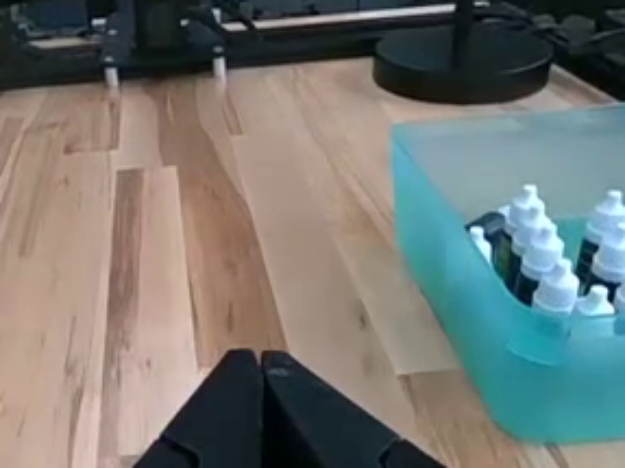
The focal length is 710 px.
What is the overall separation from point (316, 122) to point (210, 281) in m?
0.24

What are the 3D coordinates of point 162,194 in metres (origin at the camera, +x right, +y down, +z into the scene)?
(-0.104, -0.027, 0.479)

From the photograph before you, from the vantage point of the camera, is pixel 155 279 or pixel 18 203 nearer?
pixel 155 279

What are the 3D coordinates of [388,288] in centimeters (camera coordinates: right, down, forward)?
(3.8, 2.9, 38.2)

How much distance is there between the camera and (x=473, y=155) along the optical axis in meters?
0.42

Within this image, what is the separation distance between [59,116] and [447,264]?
0.42 meters

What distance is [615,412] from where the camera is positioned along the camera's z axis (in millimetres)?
282

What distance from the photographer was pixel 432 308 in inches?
14.39

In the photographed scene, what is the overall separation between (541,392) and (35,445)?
198 mm

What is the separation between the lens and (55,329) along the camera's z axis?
1.134 ft

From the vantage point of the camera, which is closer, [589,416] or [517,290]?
[589,416]

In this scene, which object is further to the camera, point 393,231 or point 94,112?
point 94,112

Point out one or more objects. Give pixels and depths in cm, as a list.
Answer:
- food coloring (615, 257): 31.8 cm

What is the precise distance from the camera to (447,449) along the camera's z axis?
0.934 ft

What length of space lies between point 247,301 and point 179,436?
29.8 centimetres

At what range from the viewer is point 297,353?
0.33 meters

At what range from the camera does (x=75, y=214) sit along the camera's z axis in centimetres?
45.3

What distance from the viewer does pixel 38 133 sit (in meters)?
0.58
